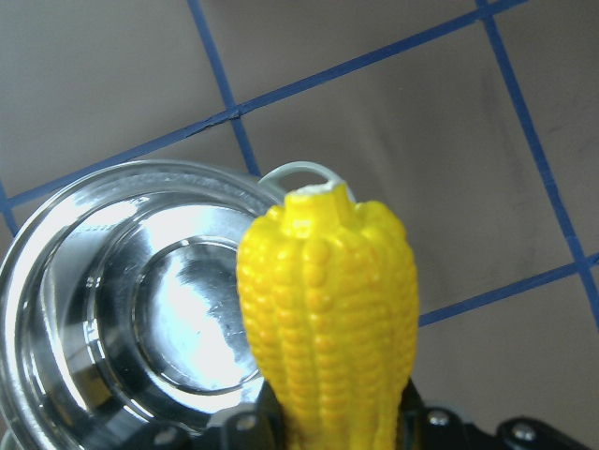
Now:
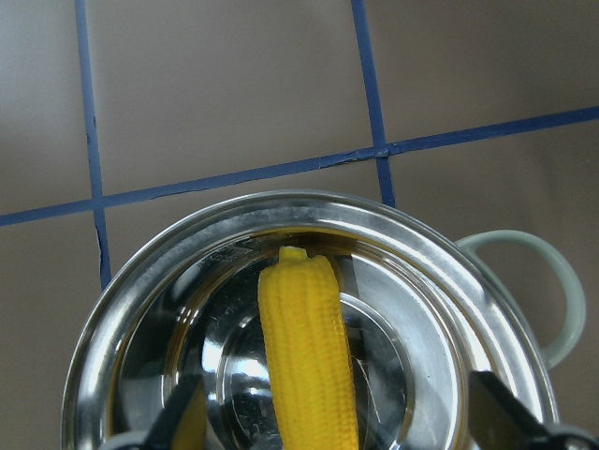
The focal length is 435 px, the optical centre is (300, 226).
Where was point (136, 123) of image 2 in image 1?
[20, 128]
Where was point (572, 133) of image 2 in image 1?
[385, 67]
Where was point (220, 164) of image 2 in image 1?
[101, 150]
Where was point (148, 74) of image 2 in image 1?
[20, 82]
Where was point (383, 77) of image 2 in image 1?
[223, 47]
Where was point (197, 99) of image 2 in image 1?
[69, 97]
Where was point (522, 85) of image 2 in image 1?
[339, 33]
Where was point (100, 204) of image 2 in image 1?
[7, 206]
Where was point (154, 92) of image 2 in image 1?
[30, 97]
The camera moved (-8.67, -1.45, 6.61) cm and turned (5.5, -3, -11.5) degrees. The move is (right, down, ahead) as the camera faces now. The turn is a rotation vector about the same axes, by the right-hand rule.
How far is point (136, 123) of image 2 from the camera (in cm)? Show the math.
In image 1: (20, 128)
Lens distortion: small
Corrected for the turn = (20, 128) rotated by (-5.5, 3, 11.5) degrees = (76, 125)
Disparity in x = 76 − 136 = -60 px
Pixels from centre = 76 − 300 = -224 px
Depth = (focal length × move right − pixels from centre × move ahead) / disparity = (435 × (-8.67) − (-224) × 6.61) / (-60) = (-3771.45 − (-1480.64)) / (-60) = -2290.81 / (-60) = 38.2 cm
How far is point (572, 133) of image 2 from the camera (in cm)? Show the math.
In image 1: (385, 67)
Lens distortion: small
Corrected for the turn = (385, 67) rotated by (-5.5, 3, 11.5) degrees = (432, 133)
Disparity in x = 432 − 572 = -140 px
Pixels from centre = 432 − 300 = 132 px
Depth = (focal length × move right − pixels from centre × move ahead) / disparity = (435 × (-8.67) − 132 × 6.61) / (-140) = (-3771.45 − 872.52) / (-140) = -4643.97 / (-140) = 33.2 cm
